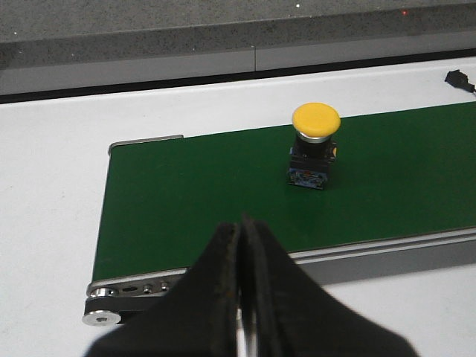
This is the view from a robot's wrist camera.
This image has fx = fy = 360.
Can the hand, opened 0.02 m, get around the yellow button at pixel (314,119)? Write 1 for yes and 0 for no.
0
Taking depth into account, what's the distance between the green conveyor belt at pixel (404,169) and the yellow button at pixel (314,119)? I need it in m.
0.124 m
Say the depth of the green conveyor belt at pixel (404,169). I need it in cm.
35.0 cm
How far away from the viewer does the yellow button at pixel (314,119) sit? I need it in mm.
285 mm
